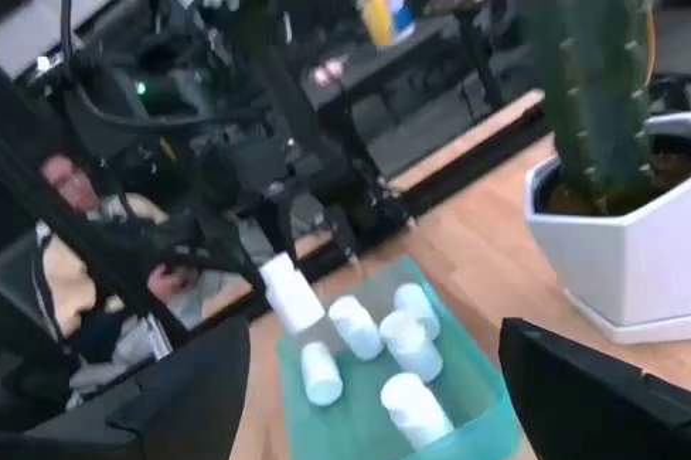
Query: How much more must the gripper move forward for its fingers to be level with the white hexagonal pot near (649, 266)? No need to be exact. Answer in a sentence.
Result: It's 20 cm.
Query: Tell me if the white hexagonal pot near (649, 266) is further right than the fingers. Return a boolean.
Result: true
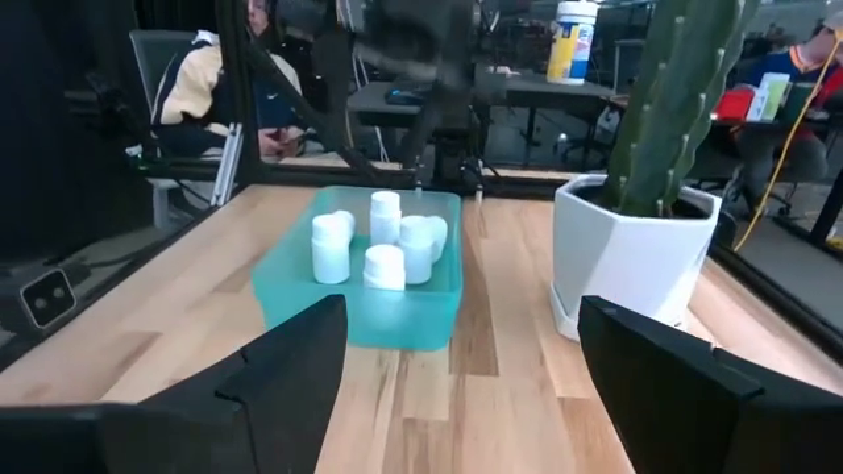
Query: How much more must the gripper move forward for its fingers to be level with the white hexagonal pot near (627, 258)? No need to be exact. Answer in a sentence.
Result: It's 22 cm.
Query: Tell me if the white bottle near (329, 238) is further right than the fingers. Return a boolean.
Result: false
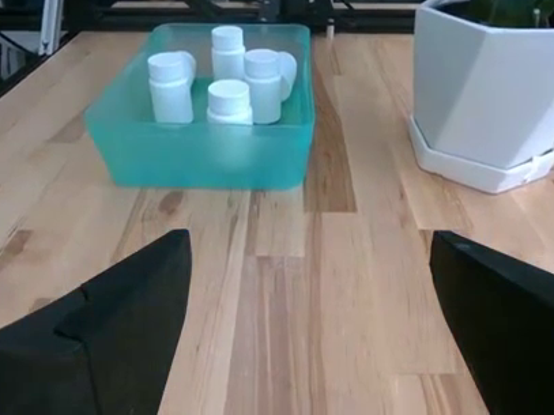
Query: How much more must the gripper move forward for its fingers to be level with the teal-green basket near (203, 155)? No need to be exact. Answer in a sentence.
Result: It's 24 cm.
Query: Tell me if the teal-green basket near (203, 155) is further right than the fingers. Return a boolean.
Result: false
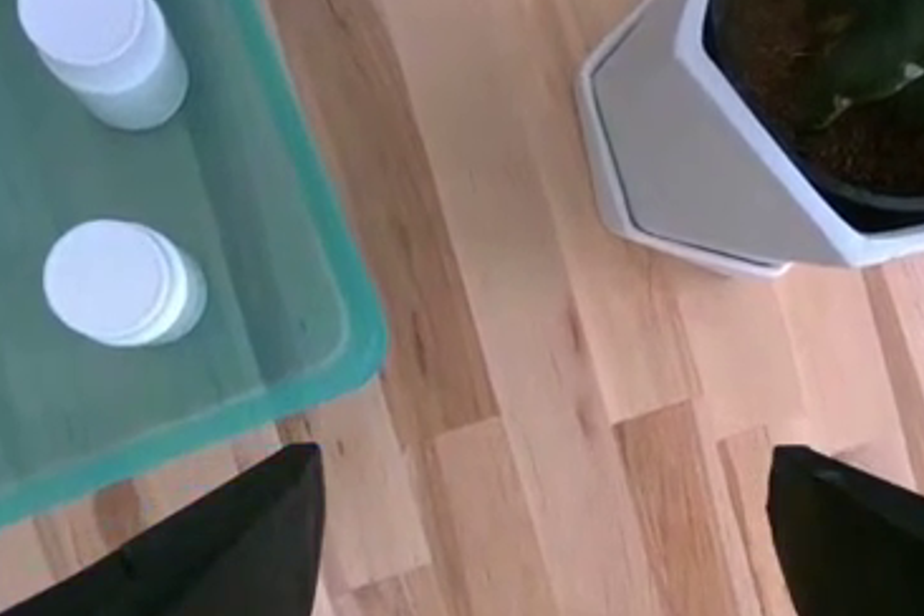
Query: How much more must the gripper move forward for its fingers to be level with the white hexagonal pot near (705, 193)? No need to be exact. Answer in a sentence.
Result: It's 16 cm.
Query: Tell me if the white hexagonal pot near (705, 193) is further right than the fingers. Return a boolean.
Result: true
